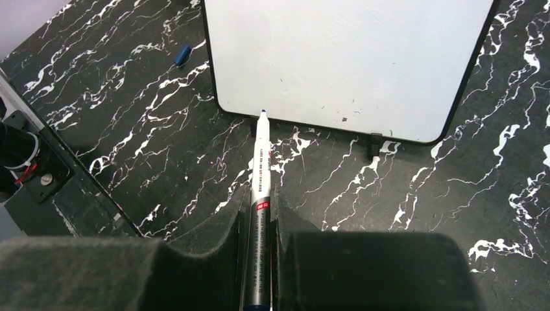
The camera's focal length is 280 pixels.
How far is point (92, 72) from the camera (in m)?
0.514
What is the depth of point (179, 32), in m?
0.510
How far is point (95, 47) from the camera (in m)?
0.536
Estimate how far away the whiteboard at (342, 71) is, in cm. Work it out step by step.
Physical span ≈ 29.0 cm
Endpoints: (213, 71), (466, 71)
Apparent span = 466 - 213 = 253 px
Depth = focal length · physical span / apparent span = 280 · 29.0 / 253 = 32.1 cm
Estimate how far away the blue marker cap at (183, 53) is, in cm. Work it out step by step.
Physical span ≈ 4.0 cm
Endpoints: (175, 64), (189, 46)
Apparent span = √((189 - 175)² + (64 - 46)²) = 23 px
Depth = focal length · physical span / apparent span = 280 · 4.0 / 23 = 48.7 cm
